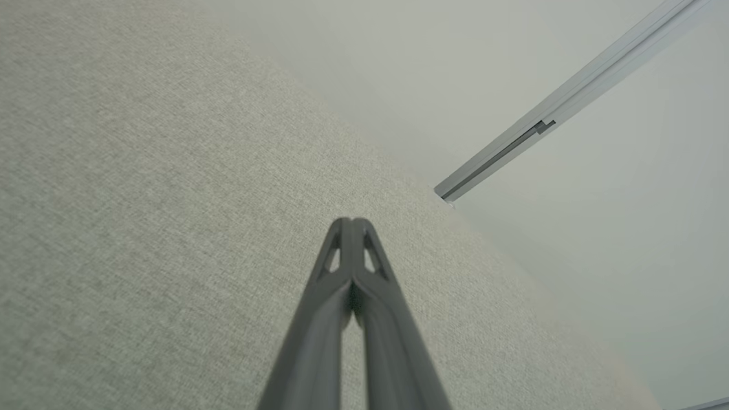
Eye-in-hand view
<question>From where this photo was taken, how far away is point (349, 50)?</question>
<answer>0.636 m</answer>
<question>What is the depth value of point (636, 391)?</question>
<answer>0.462 m</answer>
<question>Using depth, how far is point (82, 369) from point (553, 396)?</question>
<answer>0.351 m</answer>
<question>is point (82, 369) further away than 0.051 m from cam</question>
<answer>yes</answer>
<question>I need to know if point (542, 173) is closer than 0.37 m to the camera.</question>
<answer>no</answer>
